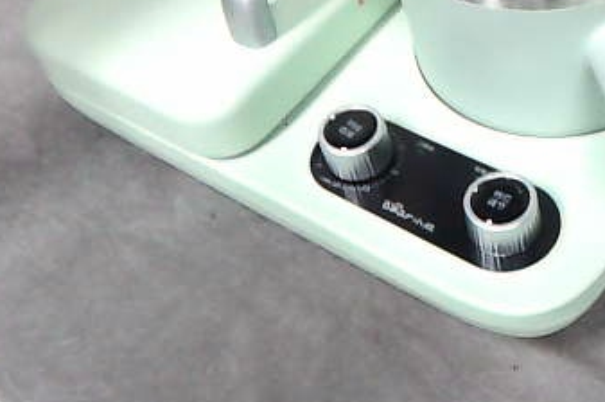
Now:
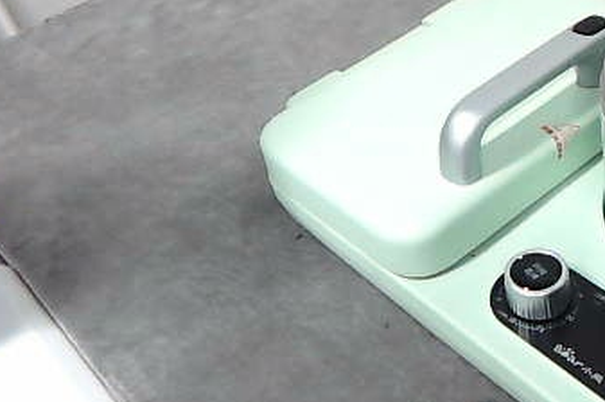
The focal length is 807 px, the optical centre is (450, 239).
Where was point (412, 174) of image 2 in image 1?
[200, 46]
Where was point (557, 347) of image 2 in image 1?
[385, 203]
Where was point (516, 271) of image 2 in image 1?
[330, 133]
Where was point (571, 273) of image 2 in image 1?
[388, 125]
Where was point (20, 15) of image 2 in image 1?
out of view
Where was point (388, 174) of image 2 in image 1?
[174, 50]
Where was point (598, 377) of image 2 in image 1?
[430, 226]
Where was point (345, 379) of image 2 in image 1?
[177, 278]
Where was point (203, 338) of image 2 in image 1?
[12, 263]
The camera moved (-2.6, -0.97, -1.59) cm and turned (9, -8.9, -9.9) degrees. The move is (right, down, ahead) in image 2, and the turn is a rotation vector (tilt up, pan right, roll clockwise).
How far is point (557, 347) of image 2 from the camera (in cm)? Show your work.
Match in image 1: (385, 203)
Lens distortion: small
Without the rotation = (385, 203) rotated by (-9, 8.9, 9.9) degrees = (506, 330)
Parallax in x = 506 - 557 = -51 px
Pixels from centre = 506 - 450 = 56 px
Depth = (focal length * move right - pixels from centre * move ahead) / parallax = (807 * (-2.6) - 56 * (-1.59)) / (-51) = (-2098.2 - (-89.04)) / (-51) = -2009.16 / (-51) = 39.4 cm
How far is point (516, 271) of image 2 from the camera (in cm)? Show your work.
Match in image 1: (330, 133)
Lens distortion: small
Without the rotation = (330, 133) rotated by (-9, 8.9, 9.9) degrees = (465, 252)
Parallax in x = 465 - 516 = -51 px
Pixels from centre = 465 - 450 = 15 px
Depth = (focal length * move right - pixels from centre * move ahead) / parallax = (807 * (-2.6) - 15 * (-1.59)) / (-51) = (-2098.2 - (-23.85)) / (-51) = -2074.35 / (-51) = 40.7 cm
